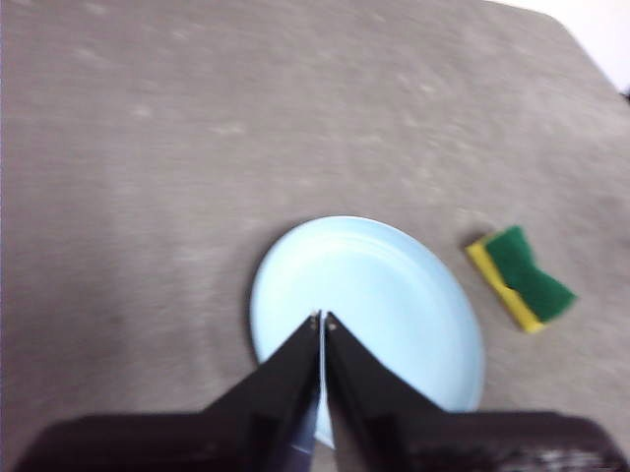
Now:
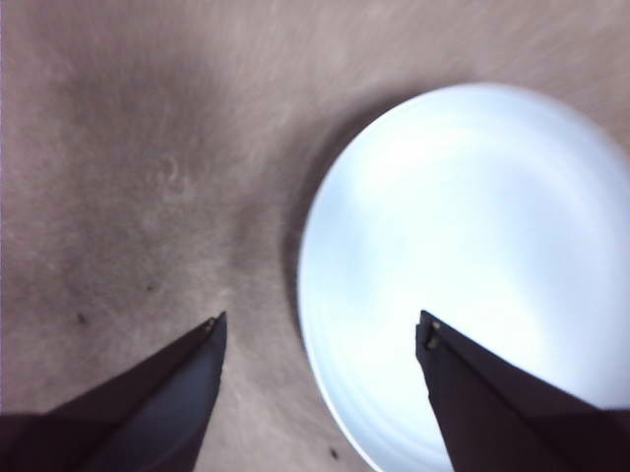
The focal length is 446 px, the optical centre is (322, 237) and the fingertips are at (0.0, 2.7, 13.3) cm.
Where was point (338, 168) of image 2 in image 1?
[281, 246]
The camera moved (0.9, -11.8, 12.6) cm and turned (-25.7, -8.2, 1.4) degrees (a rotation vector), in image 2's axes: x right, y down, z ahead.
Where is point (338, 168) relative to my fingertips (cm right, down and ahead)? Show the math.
In image 1: (281, 246)
Lens distortion: small
Without the rotation = (281, 246) rotated by (25.7, 8.2, -1.4) degrees = (343, 34)
Shift in y = 34 - 168 = -134 px
Pixels from centre = 34 - 237 = -203 px
Depth = (focal length * move down - pixels from centre * move ahead) / shift = (446 * (-11.8) - (-203) * 12.6) / (-134) = (-5262.8 - (-2557.8)) / (-134) = -2705 / (-134) = 20.2 cm
Right of the camera = (x - centre x) * depth / focal length = (338 - 322) * 20.2 / 446 = 0.7 cm
Down from the camera = (y - centre y) * depth / focal length = (168 - 237) * 20.2 / 446 = -3.1 cm
From the fingertips = (right, down, depth) - fingertips = (0.7, -3.1, 20.2) - (0.0, 2.7, 13.3) = (0.7, -5.8, 6.9) cm
Between the fingers? no
